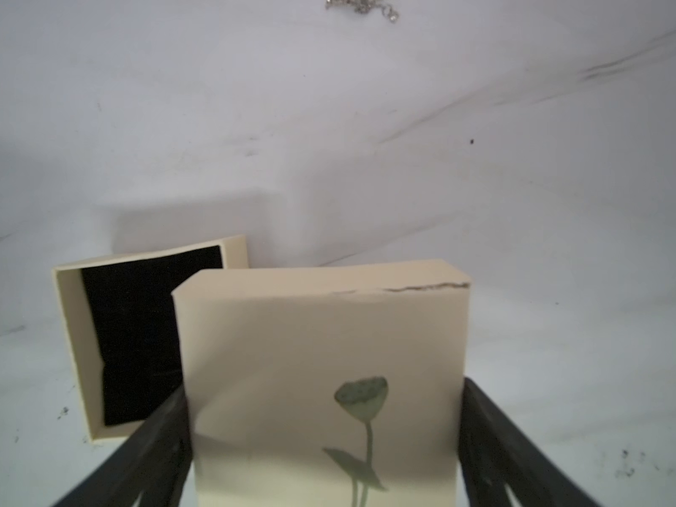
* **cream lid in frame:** Yes.
